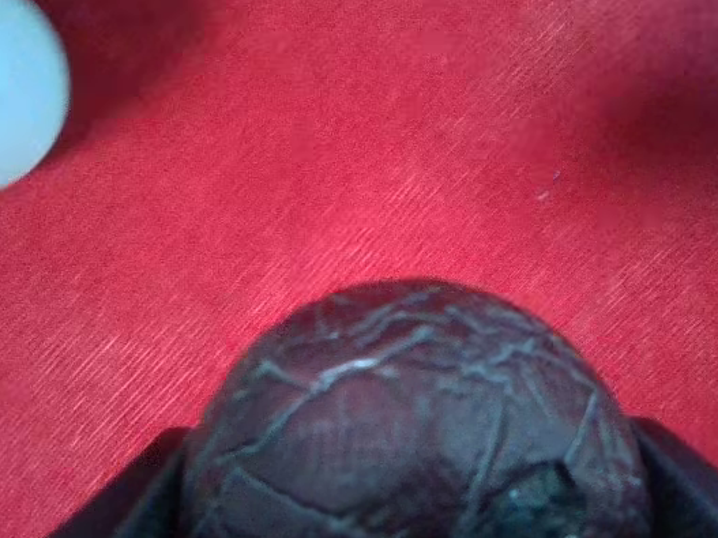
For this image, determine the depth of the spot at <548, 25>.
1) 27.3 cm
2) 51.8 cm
1
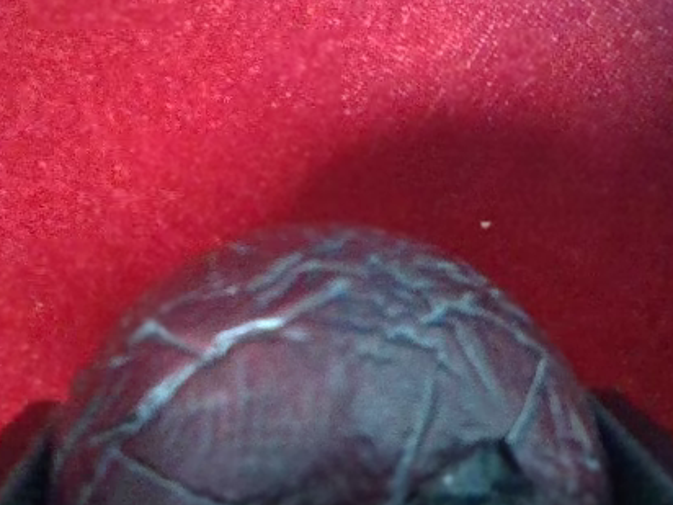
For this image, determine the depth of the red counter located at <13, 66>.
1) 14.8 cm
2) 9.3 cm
1
